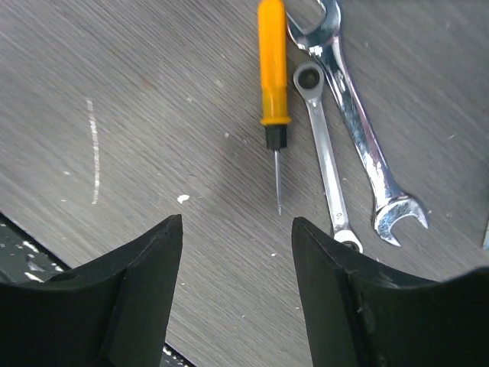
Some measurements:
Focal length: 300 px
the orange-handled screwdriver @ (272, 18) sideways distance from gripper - 21 millimetres to the right.
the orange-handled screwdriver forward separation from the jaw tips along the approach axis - 102 millimetres.
